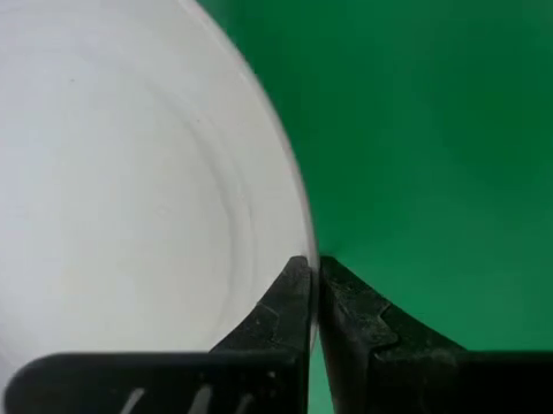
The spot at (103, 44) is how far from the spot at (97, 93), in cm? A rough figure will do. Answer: Best guess: 2 centimetres.
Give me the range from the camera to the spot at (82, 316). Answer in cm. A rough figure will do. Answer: That's 16 centimetres.
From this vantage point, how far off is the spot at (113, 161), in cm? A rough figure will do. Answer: 14 centimetres, roughly.
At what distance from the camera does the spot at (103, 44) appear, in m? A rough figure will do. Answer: The depth is 0.13 metres.
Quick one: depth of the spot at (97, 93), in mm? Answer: That's 134 millimetres.
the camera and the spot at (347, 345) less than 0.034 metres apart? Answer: No.
